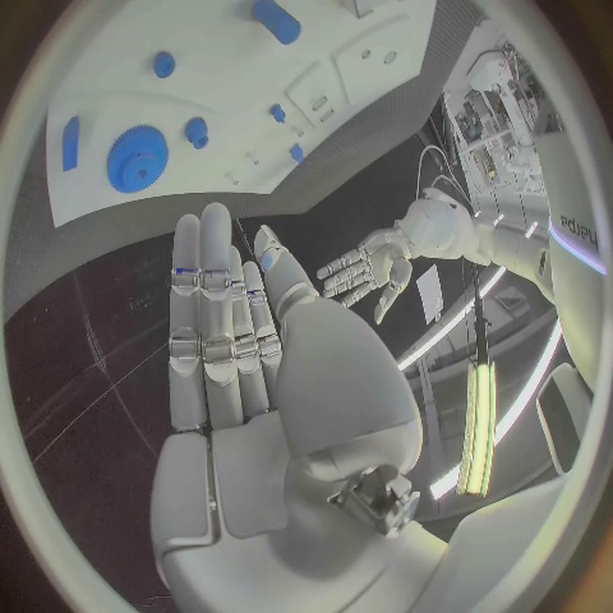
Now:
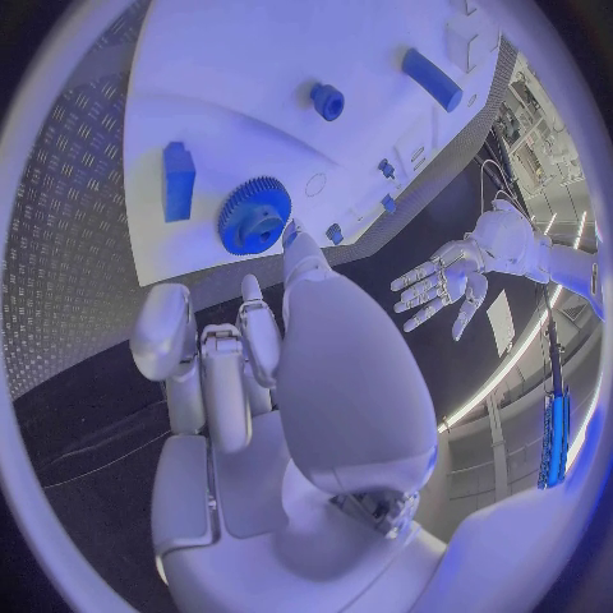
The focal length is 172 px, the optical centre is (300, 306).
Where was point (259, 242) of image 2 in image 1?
[137, 180]
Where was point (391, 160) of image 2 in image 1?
[285, 105]
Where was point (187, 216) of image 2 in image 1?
[75, 165]
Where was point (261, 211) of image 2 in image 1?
[135, 153]
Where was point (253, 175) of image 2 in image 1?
[130, 125]
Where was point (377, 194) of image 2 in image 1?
[276, 140]
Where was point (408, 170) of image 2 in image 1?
[313, 120]
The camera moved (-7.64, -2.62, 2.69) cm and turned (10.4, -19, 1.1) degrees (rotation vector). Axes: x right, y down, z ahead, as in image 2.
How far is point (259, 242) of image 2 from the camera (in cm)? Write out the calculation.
Same point in image 1: (137, 180)
Lens distortion: too large to triangulate
Depth by eye ≈ 12.7 cm
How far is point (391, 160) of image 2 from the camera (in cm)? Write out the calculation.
Same point in image 1: (285, 105)
Lens distortion: too large to triangulate
Depth by eye ≈ 17.0 cm
